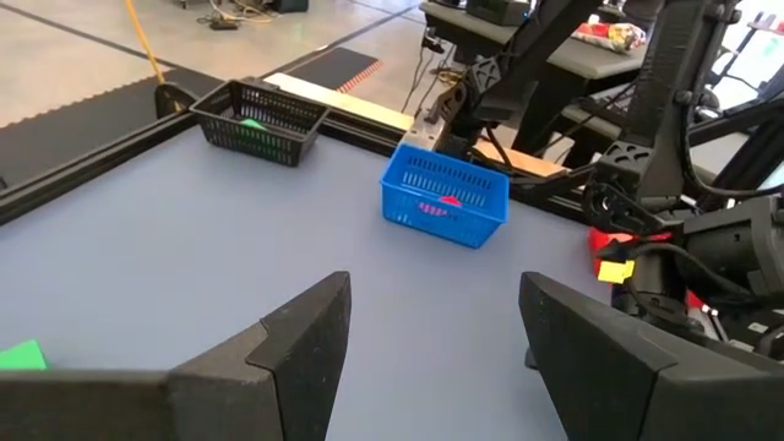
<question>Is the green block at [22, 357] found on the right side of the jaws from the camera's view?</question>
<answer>No</answer>
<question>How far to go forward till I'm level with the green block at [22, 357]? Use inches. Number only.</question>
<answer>4.3</answer>
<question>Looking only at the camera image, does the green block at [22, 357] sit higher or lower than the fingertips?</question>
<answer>Lower</answer>
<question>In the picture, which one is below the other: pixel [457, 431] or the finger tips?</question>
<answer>Pixel [457, 431]</answer>
